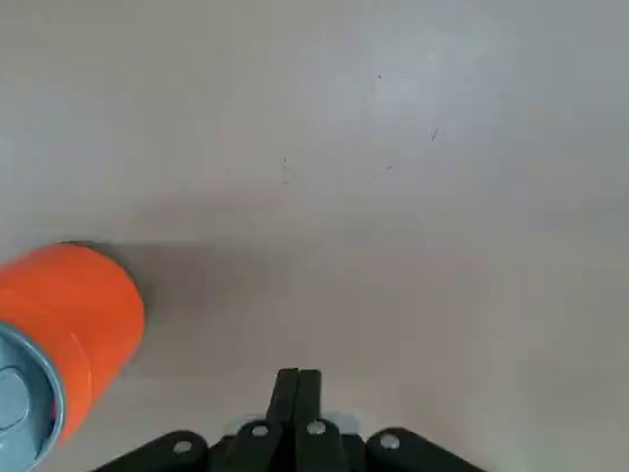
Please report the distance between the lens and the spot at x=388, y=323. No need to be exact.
It's about 0.61 meters away.
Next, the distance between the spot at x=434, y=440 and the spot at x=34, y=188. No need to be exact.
Close to 0.64 meters.
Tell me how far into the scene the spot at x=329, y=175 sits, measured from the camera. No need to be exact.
That's 0.56 meters.
